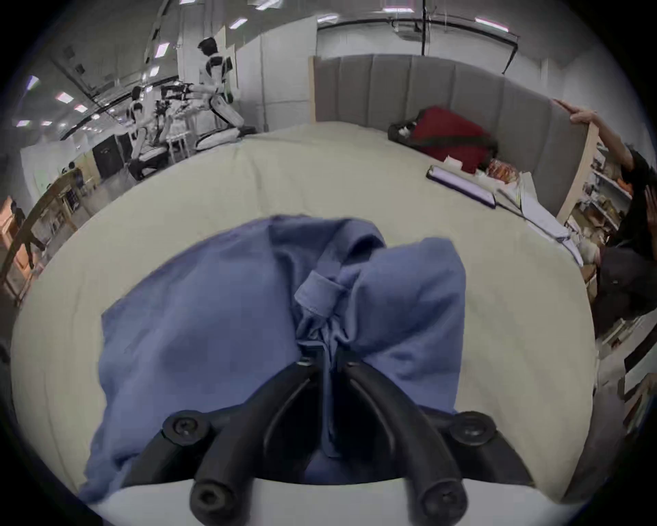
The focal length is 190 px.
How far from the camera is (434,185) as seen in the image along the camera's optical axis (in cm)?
31.8

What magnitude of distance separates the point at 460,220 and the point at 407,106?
56.3 centimetres

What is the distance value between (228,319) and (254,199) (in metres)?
0.191

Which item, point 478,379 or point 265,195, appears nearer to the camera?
point 478,379

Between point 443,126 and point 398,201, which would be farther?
point 443,126

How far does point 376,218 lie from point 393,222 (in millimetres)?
21

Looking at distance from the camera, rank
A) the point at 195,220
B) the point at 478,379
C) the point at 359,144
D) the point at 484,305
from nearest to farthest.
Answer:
1. the point at 478,379
2. the point at 484,305
3. the point at 195,220
4. the point at 359,144

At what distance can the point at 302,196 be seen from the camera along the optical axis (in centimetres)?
25.9

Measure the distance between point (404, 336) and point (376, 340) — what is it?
0.017 metres

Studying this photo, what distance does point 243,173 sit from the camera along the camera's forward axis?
335 mm

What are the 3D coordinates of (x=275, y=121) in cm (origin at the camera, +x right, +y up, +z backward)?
(-78.4, 210.6, -232.6)

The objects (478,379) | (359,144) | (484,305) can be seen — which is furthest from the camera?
(359,144)

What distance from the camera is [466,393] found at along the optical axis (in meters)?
0.098

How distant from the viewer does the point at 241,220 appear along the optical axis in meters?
0.221

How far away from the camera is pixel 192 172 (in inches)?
15.19

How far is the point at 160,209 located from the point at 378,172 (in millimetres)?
413

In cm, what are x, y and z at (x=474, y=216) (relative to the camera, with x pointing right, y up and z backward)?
(23.9, 7.7, -25.6)

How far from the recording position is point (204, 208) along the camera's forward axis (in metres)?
0.247

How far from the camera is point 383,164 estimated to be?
1.215 feet

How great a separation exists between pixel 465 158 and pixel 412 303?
526 mm

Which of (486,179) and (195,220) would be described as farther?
(486,179)

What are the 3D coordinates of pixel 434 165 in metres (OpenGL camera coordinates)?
(0.267, 0.249, -0.406)

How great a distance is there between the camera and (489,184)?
0.345 metres
